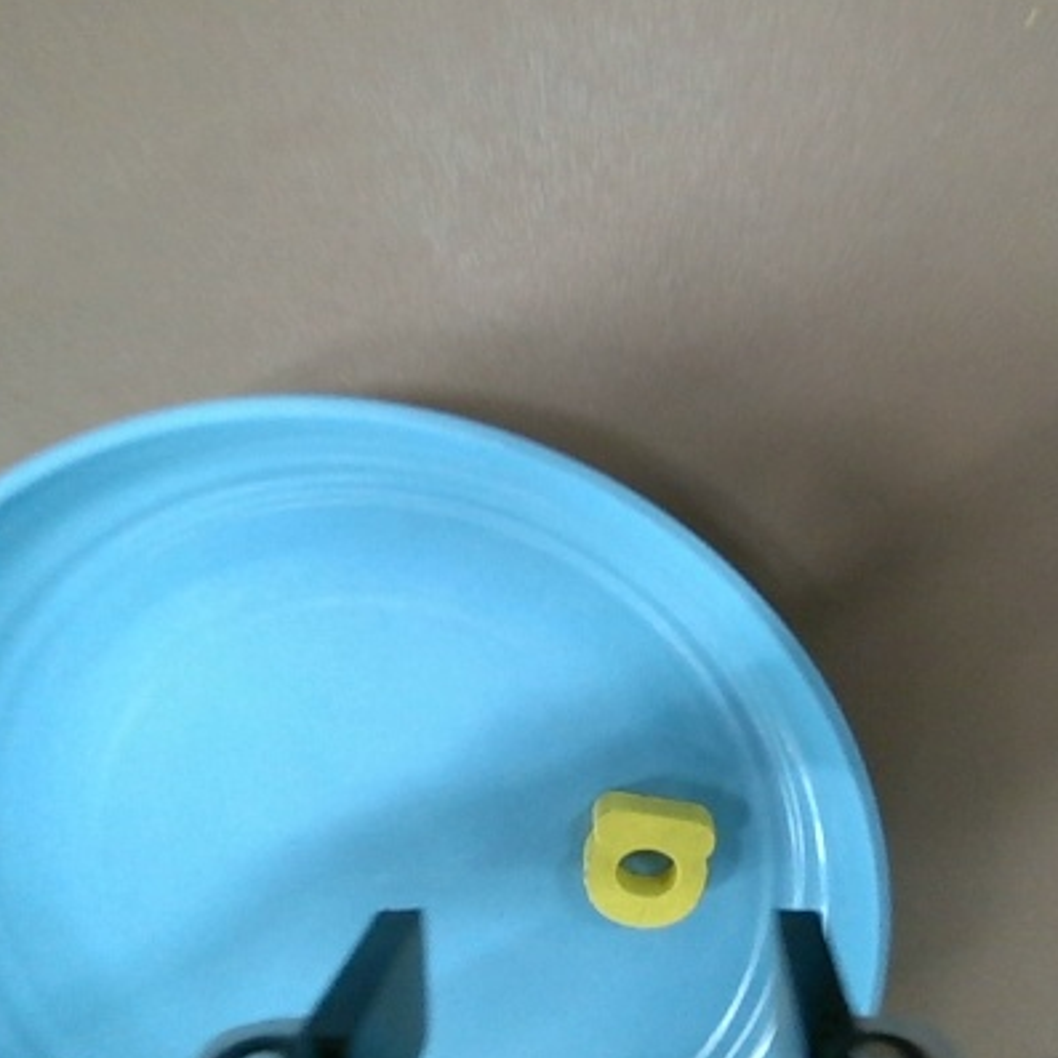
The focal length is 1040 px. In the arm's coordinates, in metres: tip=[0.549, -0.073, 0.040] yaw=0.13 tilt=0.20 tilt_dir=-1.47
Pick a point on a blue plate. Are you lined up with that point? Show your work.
Blue plate: pixel (241, 678)
Where the gripper would land: (606, 855)
Offset right in the image: about -0.068 m
Offset up in the image: about 0.033 m
Image right, in the arm's axes = (cos(yaw), sin(yaw)) = (cos(0.13), sin(0.13)) = (0.992, 0.130)
Image up, in the arm's axes = (-sin(yaw), cos(yaw)) = (-0.130, 0.992)
Move = offset right * image right + offset up * image up = -0.068 * (0.992, 0.130) + 0.033 * (-0.130, 0.992) = (-0.072, 0.024) m
Target = tip + move = (0.549, -0.073) + (-0.072, 0.024) = (0.477, -0.049) m
Length of the move = sqrt((-0.072)^2 + 0.024^2) = 0.076 m
Lined up (within 0.02 m)? 0.076 >= 0.02, so no
